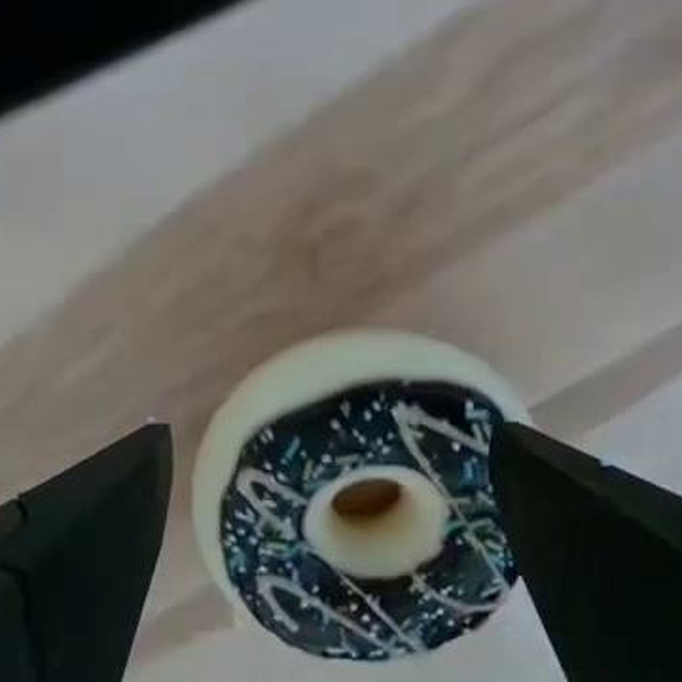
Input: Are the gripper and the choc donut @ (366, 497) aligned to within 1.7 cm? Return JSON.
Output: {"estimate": false}
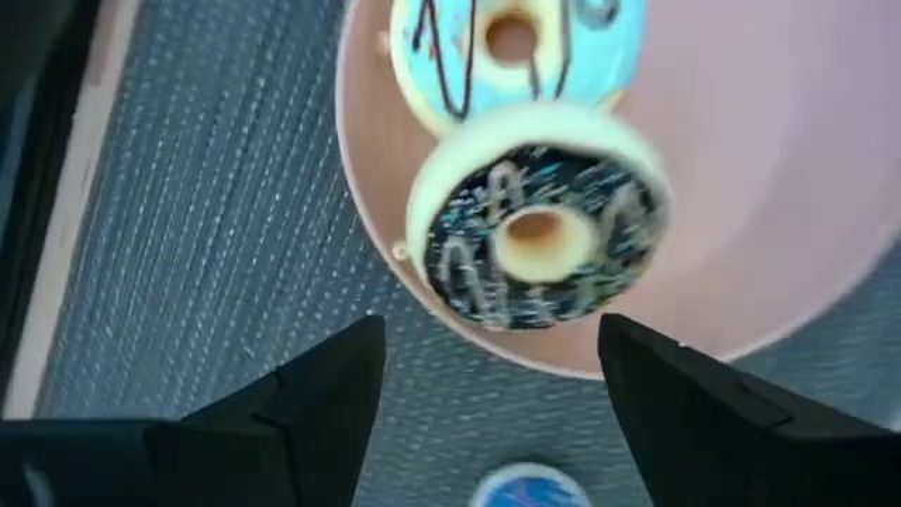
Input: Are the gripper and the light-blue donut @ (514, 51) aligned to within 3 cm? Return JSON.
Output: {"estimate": false}
